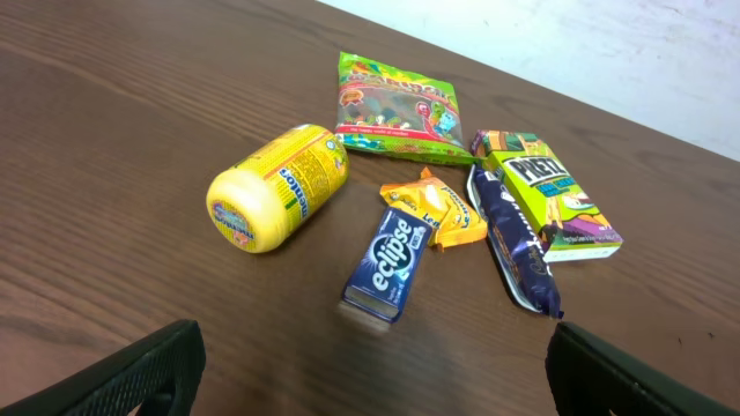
Q1. Please estimate the real-world length of the container at pixel [266, 194], taking its longest visible dimension.
A1. ~0.100 m

Q2. How broad is the container at pixel [266, 194]?
A2. ~0.052 m

Q3. What's the spatial distance between the blue packet at pixel [382, 279] and the container at pixel [266, 194]?
A3. ~0.088 m

Q4. the blue packet at pixel [382, 279], width
A4. ~0.034 m

